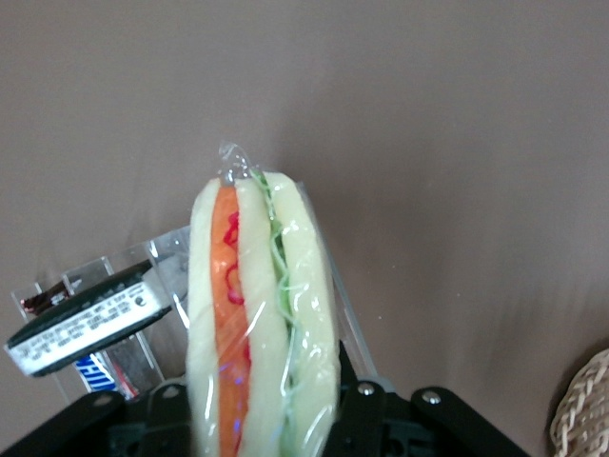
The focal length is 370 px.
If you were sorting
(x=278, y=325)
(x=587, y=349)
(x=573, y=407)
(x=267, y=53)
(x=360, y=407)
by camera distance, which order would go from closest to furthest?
(x=360, y=407), (x=278, y=325), (x=267, y=53), (x=573, y=407), (x=587, y=349)

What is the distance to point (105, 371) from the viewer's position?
28.0 cm

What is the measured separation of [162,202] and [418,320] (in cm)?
25.1

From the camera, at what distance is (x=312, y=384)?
0.109 meters

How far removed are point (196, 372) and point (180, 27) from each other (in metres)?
0.288

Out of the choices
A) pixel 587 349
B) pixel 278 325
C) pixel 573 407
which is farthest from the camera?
pixel 587 349

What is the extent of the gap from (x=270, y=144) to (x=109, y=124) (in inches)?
5.32

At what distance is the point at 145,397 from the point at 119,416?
0.011 m

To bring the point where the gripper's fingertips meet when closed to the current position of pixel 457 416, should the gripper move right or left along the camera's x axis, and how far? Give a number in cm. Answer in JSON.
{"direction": "right", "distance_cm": 4.8}

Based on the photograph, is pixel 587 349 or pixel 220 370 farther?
pixel 587 349

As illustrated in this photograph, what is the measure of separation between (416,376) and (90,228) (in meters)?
0.321

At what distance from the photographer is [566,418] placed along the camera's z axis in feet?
1.083

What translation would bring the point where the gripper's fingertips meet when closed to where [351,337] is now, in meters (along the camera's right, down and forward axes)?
(0.049, 0.046, 0.179)

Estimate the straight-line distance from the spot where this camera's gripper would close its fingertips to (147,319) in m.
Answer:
0.079

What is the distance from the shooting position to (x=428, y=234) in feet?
1.073

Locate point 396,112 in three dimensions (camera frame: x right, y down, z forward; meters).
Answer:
(0.075, -0.100, 0.314)

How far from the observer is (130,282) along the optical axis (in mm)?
184

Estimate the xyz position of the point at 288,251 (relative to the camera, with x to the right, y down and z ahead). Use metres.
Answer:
(-0.007, 0.008, 0.133)

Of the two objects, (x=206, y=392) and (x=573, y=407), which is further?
(x=573, y=407)

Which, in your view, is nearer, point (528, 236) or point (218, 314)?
point (218, 314)

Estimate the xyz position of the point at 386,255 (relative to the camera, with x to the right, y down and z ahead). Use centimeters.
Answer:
(7.0, 2.4, 32.7)

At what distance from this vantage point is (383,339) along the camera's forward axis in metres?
0.336

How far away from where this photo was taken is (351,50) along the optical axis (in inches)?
12.05

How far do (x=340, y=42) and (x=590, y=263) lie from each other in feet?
0.993

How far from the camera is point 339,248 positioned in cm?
32.5

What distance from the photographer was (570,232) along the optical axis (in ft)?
1.091

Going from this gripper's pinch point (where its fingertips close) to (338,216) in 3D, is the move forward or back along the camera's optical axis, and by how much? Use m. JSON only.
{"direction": "forward", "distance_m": 0.167}
